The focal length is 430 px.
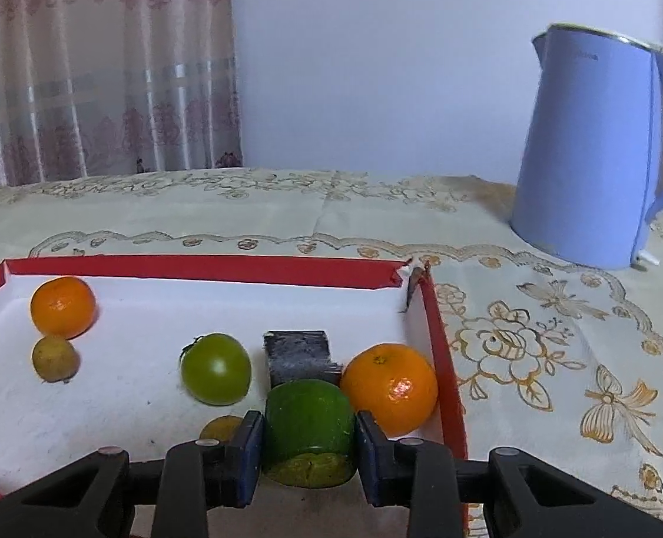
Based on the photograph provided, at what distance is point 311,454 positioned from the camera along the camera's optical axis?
0.371ft

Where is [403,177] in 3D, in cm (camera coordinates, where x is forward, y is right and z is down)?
(59.6, 10.0, -12.7)

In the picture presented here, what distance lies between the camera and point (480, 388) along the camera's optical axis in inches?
9.10

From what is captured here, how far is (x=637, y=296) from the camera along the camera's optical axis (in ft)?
1.085

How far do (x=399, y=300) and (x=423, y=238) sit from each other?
0.463ft

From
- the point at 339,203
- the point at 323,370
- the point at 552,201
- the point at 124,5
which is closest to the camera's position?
the point at 323,370

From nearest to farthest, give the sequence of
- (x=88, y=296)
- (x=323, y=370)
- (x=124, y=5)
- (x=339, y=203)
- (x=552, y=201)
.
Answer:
(x=323, y=370)
(x=88, y=296)
(x=552, y=201)
(x=339, y=203)
(x=124, y=5)

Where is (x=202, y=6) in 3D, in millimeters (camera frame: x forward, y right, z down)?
(1102, -363, -792)

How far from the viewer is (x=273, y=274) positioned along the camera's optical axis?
0.284 meters

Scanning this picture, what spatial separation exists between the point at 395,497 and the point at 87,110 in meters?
1.080

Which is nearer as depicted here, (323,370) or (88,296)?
(323,370)

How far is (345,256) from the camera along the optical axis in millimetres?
367

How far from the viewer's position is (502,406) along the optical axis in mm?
217

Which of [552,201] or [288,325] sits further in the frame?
[552,201]

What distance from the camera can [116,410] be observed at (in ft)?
0.662

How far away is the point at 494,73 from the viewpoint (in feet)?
3.007

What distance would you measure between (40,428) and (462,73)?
3.459 ft

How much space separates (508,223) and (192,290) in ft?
1.129

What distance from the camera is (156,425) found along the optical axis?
0.195 meters

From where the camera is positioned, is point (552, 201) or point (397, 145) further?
point (397, 145)

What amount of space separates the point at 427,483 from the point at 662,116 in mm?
433

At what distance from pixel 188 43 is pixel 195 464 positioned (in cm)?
130.5

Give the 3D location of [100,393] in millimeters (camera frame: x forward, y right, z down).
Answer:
(211, -126, 66)
